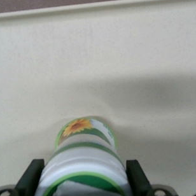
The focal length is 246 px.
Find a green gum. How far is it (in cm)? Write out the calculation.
Pixel: (83, 185)
Edges: (40, 176), (127, 176)
Size in pixels = 127 - 40 = 87 px
Actual size ≈ 4.5 cm
Distance from the camera = focal length × actual size / size in pixels = 246 × 4.5 / 87 = 12.7 cm
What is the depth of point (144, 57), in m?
0.210
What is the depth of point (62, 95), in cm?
21.5
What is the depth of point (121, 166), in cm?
13.4
